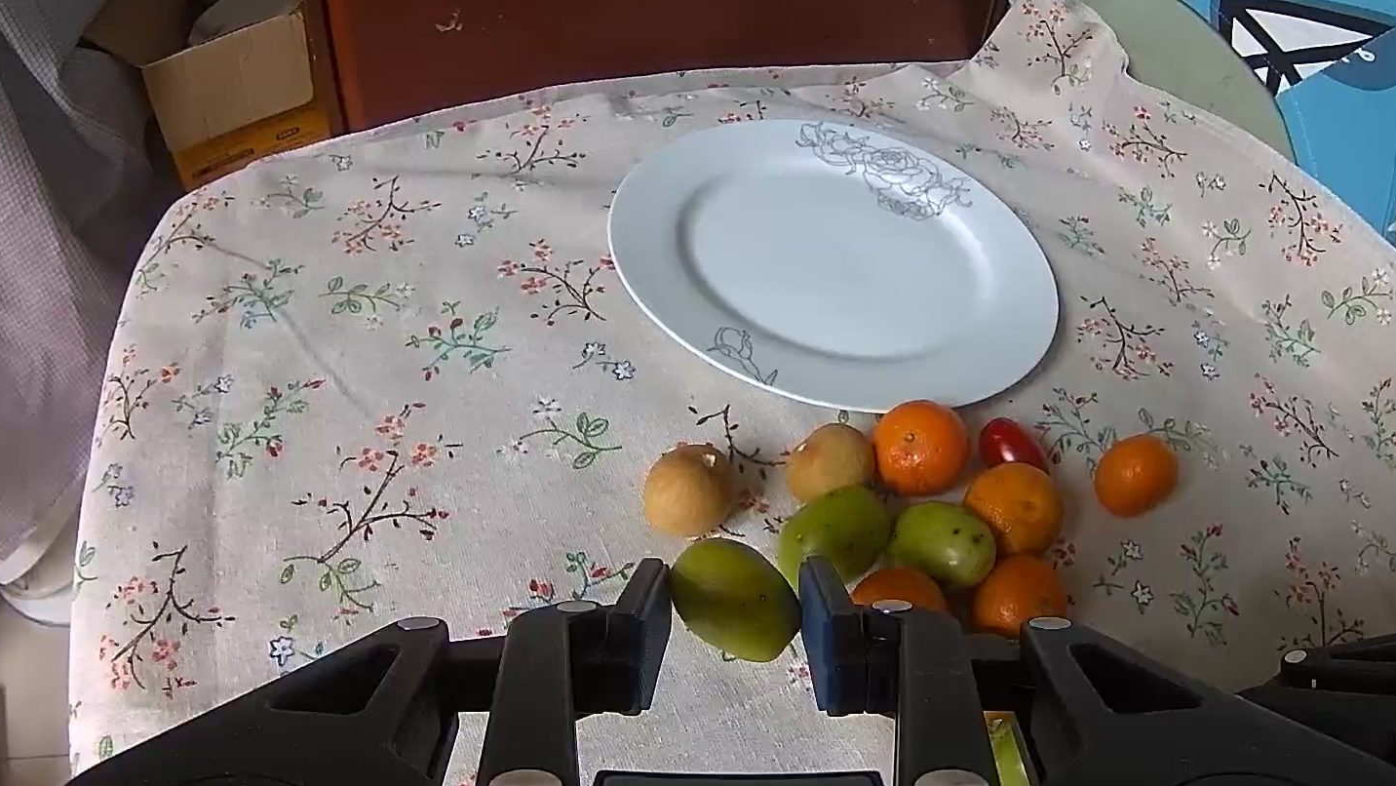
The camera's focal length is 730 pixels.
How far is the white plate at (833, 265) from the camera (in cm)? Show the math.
Actual size ≈ 20.3 cm
Edges: (618, 190), (1051, 340)
Size in the image = sqrt((1051 - 618)^2 + (340 - 190)^2) = 458 px
Depth = focal length * actual size / size in the image = 730 * 20.3 / 458 = 32.4 cm
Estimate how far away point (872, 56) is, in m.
0.45
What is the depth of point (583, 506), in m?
0.23
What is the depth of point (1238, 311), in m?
0.34
